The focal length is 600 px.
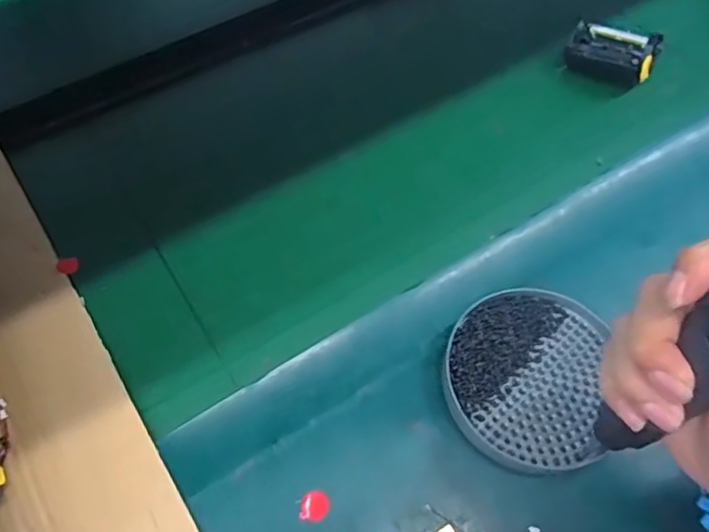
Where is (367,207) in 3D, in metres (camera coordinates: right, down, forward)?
(0.009, -0.046, 0.482)

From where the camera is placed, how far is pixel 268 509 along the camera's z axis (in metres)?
0.342

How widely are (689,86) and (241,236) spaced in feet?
1.374

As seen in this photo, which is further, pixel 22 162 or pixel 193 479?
pixel 22 162

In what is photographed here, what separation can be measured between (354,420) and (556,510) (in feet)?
0.419

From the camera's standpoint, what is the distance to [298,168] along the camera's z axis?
19.71 inches

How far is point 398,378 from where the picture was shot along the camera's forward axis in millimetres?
386

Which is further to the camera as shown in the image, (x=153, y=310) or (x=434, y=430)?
(x=153, y=310)

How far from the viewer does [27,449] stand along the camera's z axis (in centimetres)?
35.3

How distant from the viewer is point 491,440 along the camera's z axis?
1.182 feet

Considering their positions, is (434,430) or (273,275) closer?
(434,430)

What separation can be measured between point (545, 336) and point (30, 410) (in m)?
0.333

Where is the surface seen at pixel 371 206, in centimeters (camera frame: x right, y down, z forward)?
(1.3, -4.7, 48.3)

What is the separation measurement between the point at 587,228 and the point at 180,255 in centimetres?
30.2

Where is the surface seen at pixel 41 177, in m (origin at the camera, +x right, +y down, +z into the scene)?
(-0.255, -0.071, 0.472)

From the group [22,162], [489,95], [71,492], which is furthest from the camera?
[489,95]

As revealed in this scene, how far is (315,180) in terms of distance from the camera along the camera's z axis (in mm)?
495

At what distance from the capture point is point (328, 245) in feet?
1.525

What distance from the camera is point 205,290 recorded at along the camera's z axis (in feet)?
1.397

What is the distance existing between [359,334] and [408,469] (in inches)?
3.62

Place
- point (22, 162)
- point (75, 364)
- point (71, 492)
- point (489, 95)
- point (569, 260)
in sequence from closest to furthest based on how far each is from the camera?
1. point (71, 492)
2. point (75, 364)
3. point (569, 260)
4. point (22, 162)
5. point (489, 95)

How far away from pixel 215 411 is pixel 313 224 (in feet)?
0.570

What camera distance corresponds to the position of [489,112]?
0.533 metres
